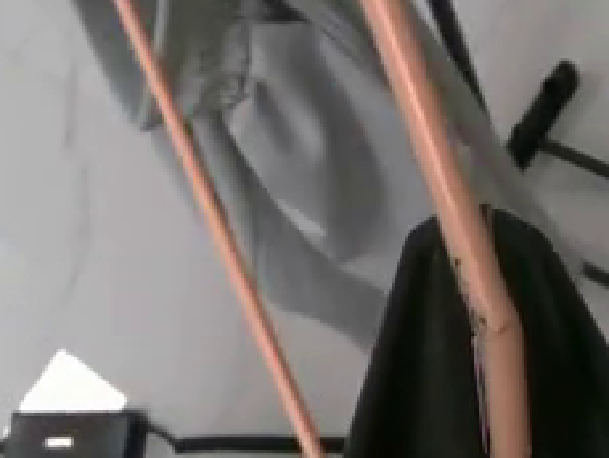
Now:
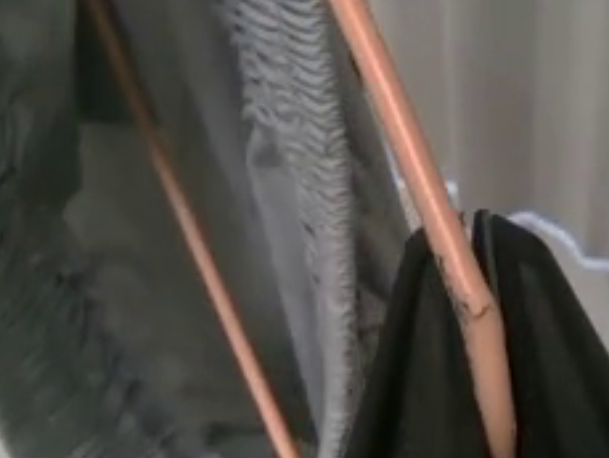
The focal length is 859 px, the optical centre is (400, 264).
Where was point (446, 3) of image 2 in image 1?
out of view
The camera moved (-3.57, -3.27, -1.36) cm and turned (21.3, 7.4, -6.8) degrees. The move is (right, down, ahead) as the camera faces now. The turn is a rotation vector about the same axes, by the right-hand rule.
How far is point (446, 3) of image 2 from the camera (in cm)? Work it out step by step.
In image 1: out of view, so can't triangulate
Estimated depth ≈ 133.7 cm
